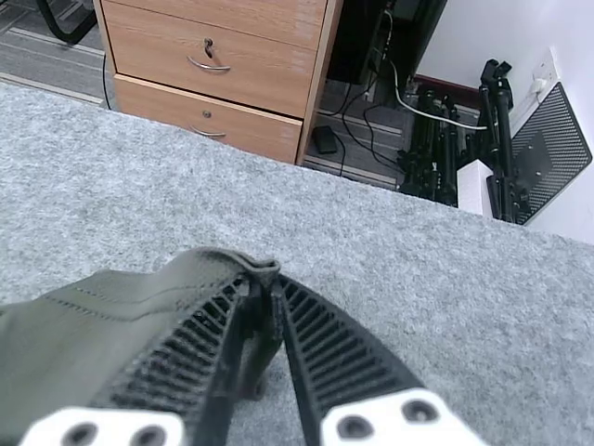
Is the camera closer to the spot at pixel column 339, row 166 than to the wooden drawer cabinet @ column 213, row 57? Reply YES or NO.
NO.
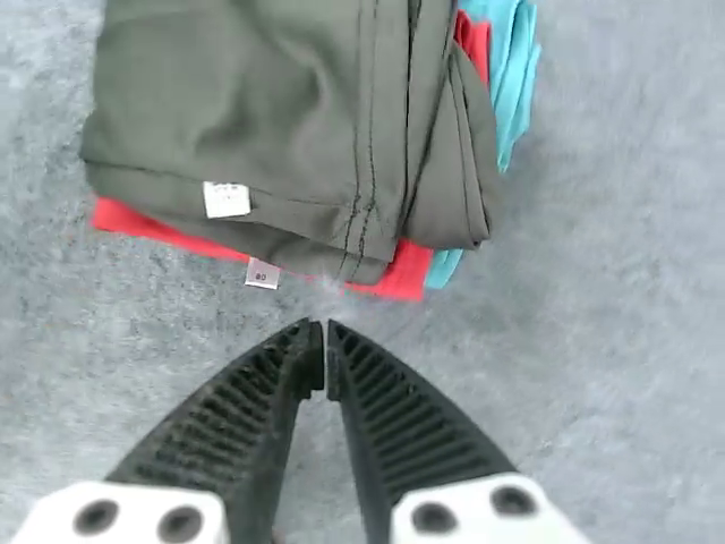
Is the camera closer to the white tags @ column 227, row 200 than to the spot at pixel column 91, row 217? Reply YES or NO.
YES.
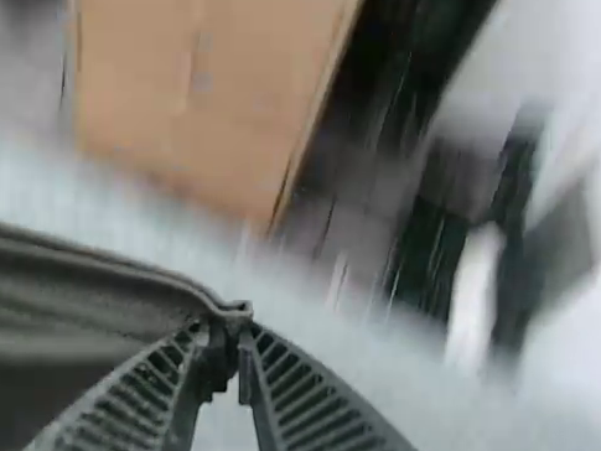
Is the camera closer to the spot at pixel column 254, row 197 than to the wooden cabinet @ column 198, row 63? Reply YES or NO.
NO.
